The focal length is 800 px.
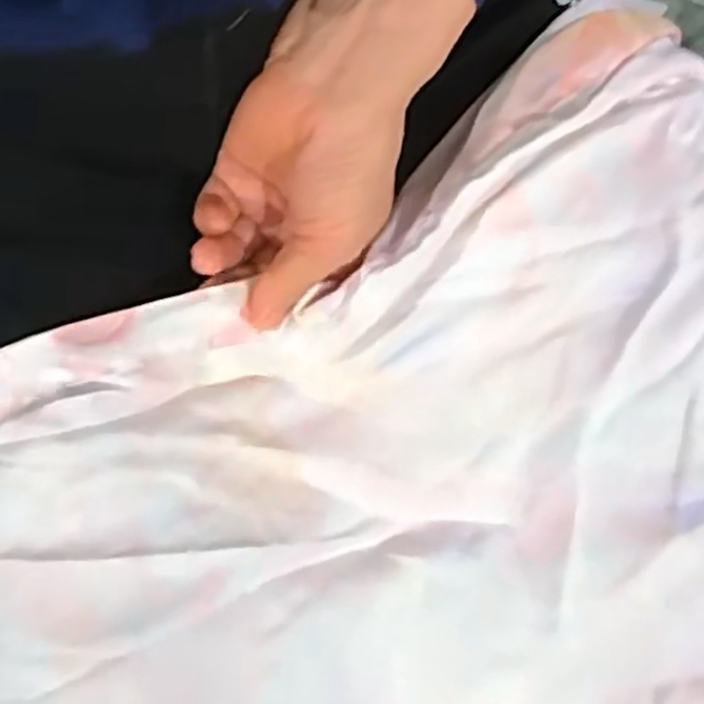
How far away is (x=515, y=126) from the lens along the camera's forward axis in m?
0.354

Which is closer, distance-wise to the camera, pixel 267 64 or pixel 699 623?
pixel 267 64

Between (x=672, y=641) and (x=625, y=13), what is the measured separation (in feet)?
0.957

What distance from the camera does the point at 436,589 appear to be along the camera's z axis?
401 mm

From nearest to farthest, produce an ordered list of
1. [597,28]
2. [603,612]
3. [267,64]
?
[267,64]
[597,28]
[603,612]

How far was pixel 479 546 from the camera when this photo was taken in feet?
1.342

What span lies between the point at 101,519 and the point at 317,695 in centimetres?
12.6

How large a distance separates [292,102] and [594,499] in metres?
0.228

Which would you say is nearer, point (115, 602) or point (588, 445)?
point (115, 602)

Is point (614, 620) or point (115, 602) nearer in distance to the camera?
point (115, 602)

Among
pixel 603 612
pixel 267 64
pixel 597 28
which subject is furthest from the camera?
pixel 603 612

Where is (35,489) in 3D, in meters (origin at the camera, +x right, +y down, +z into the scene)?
(-0.133, 0.056, 0.322)

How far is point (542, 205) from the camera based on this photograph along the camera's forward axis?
0.374m

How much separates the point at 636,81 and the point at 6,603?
35.0cm

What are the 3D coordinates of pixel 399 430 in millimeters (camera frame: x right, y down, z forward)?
(19, 35, 405)

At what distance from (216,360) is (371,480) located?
0.320 ft

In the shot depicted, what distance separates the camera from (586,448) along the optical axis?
400 mm

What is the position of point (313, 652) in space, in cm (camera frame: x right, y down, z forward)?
(-2.1, 13.0, 37.3)

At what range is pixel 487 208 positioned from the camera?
1.231 feet

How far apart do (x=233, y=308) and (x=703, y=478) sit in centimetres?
21.6

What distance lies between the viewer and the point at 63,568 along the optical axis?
321mm

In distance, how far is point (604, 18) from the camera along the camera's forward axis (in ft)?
1.217

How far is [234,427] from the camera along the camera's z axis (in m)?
0.375
